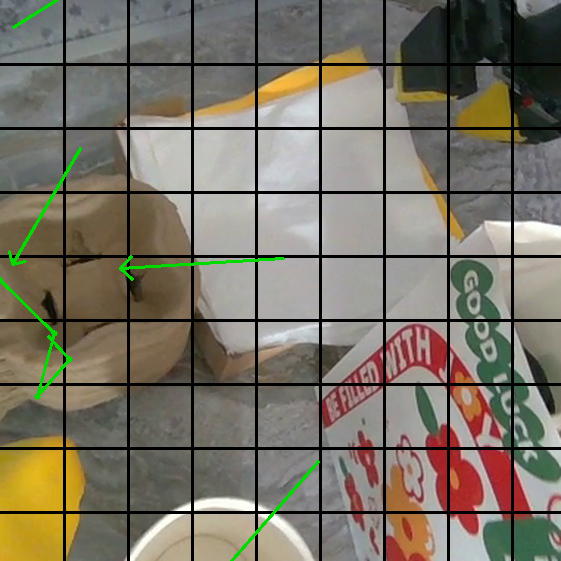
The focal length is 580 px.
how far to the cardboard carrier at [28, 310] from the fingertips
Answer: Roughly 26.7 cm
